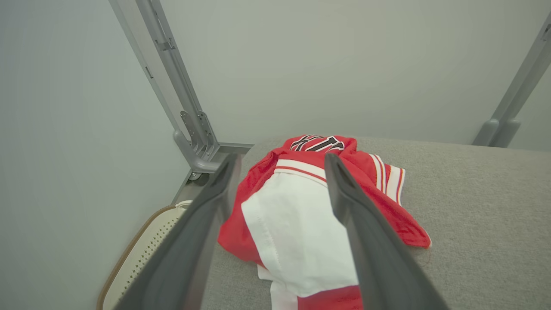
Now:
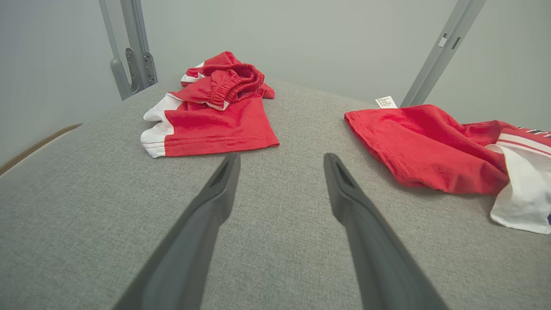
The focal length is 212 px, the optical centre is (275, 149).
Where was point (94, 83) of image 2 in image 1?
[163, 160]
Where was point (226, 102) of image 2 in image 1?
hidden
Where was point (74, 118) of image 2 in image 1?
[155, 198]
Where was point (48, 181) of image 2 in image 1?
out of view
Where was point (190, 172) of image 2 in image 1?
out of view
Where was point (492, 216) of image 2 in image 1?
out of view
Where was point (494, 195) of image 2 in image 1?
out of view
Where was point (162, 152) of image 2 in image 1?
out of view
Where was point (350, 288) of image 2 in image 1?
out of view
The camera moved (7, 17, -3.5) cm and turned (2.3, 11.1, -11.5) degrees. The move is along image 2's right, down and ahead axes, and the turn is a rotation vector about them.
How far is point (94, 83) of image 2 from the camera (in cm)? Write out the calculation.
Same point in image 1: (163, 160)
Lens distortion: too large to triangulate
Estimated depth ~ 59.4 cm
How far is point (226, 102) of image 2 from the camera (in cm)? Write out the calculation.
Same point in image 1: hidden, so can't triangulate
Estimated depth ~ 28.0 cm
